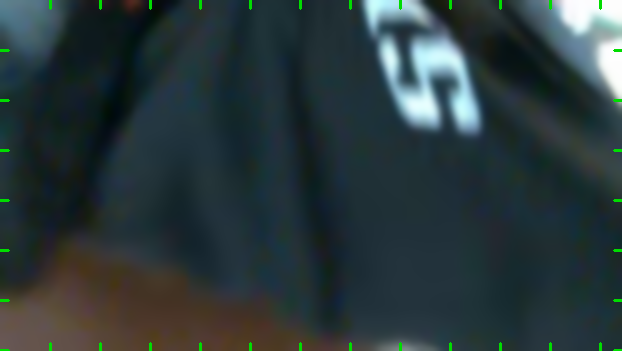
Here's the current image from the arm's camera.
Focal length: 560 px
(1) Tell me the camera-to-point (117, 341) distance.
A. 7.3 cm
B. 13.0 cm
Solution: B. 13.0 cm
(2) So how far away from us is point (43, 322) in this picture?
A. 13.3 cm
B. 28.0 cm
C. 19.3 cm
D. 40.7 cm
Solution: A. 13.3 cm
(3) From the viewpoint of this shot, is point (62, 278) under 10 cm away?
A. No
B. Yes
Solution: A. No
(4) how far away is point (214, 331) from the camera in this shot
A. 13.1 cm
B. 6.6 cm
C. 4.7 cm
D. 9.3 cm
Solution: A. 13.1 cm
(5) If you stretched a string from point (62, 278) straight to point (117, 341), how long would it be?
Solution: 2.1 cm
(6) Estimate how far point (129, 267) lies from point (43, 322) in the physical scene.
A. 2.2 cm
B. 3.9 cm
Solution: A. 2.2 cm
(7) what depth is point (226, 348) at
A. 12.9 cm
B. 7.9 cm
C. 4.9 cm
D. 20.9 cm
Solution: A. 12.9 cm
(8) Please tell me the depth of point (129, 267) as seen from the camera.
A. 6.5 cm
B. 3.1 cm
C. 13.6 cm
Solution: C. 13.6 cm
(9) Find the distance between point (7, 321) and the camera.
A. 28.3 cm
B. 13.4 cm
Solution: B. 13.4 cm
